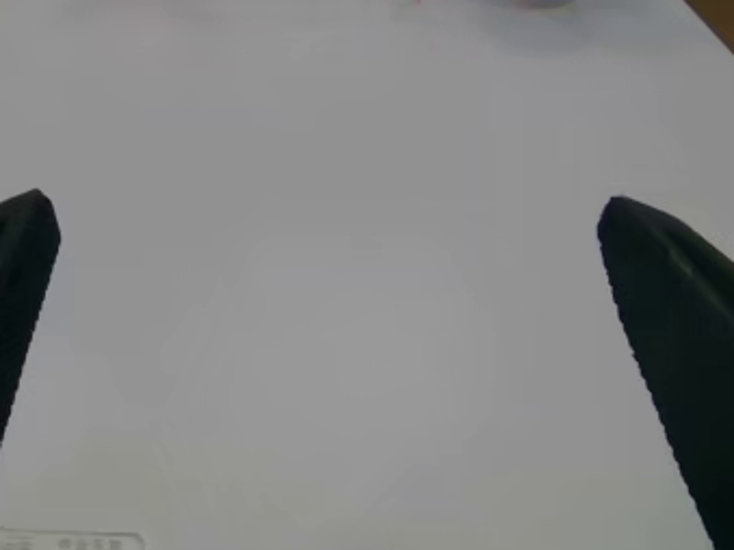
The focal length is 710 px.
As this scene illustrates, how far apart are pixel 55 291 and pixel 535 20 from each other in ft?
1.219

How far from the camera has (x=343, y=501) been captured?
0.236 metres

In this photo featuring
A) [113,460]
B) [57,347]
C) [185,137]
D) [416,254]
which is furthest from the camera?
[185,137]

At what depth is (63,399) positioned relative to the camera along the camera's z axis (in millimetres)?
247

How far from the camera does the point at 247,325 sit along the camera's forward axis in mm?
282

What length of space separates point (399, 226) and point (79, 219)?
5.90 inches

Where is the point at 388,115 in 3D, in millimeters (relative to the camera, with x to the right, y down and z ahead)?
(11, -89, 397)

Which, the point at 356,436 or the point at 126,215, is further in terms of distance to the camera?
the point at 126,215

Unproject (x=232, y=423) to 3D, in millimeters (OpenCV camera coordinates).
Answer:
(-49, 53, 251)

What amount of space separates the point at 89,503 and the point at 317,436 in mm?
80

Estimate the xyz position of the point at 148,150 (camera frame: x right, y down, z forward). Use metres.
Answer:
(-0.114, -0.065, 0.353)

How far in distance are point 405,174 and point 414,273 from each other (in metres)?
0.071

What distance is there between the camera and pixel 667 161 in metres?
0.391

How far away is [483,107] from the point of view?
413 millimetres

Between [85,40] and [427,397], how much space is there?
1.053 ft

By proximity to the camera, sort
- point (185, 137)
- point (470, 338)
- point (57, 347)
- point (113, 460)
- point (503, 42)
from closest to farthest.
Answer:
point (113, 460)
point (57, 347)
point (470, 338)
point (185, 137)
point (503, 42)

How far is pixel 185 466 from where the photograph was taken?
0.236 metres

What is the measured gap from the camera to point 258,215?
32.8cm

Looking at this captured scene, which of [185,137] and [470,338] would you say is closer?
[470,338]

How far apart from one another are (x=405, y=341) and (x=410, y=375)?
0.054 feet

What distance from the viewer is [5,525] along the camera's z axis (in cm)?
21.4

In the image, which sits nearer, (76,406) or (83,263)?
(76,406)

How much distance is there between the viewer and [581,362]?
290 millimetres
